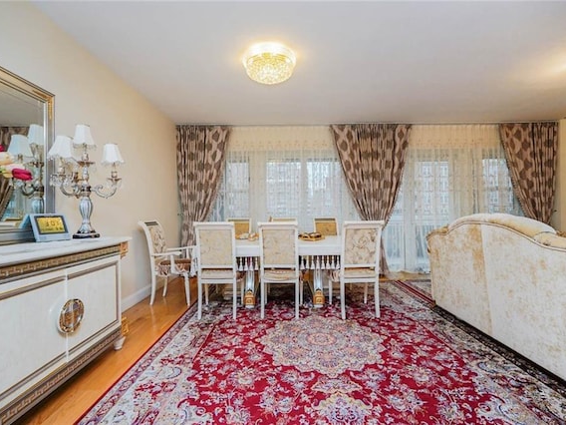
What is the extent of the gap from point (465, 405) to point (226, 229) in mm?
2140

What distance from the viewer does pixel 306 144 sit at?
15.8 ft

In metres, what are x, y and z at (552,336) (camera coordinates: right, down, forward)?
(1.57, 0.72, 1.66)

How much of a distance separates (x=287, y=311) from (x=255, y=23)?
2.69m

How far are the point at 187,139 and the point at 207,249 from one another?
105 inches

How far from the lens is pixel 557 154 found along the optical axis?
4723 mm

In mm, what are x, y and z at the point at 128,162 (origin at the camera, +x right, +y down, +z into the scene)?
(-1792, -581, 3240)

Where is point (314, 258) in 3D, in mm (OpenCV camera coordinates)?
(338, 503, 3057)

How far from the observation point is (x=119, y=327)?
6.91ft

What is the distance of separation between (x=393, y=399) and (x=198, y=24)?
2.87 meters

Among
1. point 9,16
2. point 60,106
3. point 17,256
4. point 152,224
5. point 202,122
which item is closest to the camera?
point 17,256

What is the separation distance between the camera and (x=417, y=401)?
1.59 meters

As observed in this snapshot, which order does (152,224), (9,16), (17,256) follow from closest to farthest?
(17,256) < (9,16) < (152,224)

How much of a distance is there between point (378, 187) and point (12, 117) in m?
4.44

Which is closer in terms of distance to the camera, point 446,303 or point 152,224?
point 446,303

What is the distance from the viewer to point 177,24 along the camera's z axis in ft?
7.12

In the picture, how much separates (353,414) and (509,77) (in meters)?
3.71

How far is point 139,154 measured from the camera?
3.49 meters

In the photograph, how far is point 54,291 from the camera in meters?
1.50

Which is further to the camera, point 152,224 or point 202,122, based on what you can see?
point 202,122

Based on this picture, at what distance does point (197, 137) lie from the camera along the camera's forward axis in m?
4.74

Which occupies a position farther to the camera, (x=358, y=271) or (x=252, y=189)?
(x=252, y=189)

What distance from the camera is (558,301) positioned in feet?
5.25
